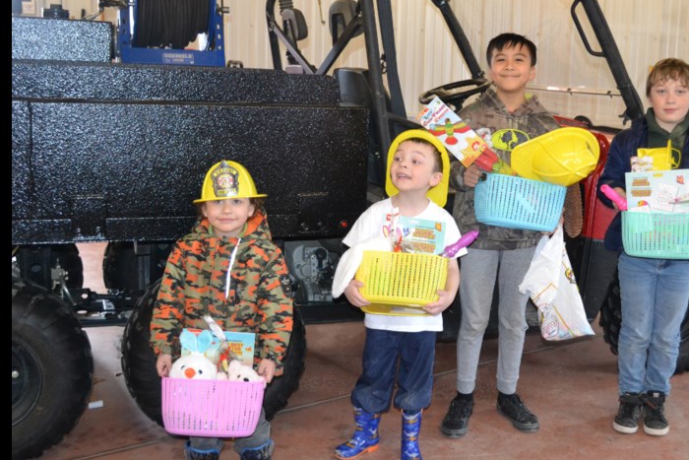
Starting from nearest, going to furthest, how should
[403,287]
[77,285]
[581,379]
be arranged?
[403,287]
[581,379]
[77,285]

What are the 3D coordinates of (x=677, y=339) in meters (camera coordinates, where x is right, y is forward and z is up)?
(1.52, 3.62, -0.50)

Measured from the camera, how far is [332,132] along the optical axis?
339 centimetres

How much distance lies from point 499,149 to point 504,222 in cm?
34

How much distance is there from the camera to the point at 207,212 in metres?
3.02

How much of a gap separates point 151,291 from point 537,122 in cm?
179

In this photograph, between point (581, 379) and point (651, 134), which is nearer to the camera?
point (651, 134)

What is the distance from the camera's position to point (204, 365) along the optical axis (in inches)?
111

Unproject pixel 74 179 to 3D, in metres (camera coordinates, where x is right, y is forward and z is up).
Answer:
(-1.01, 3.10, 0.19)

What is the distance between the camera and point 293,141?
3.34 m

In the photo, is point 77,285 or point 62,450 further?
point 77,285

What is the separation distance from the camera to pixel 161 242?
377cm

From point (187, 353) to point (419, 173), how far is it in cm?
106

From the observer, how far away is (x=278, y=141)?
10.9 feet

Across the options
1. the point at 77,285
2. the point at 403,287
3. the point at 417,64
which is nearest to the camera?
the point at 403,287

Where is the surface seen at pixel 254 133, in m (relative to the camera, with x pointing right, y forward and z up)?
(-0.36, 3.28, 0.39)

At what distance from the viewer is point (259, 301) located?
2.96 meters

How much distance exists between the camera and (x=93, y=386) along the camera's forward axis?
4.32 m

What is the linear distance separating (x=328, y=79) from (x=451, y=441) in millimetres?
1664

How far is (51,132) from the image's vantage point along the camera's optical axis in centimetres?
305

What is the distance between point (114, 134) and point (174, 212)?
375 mm

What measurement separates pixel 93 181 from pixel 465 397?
184 centimetres

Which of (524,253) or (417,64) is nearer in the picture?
(524,253)
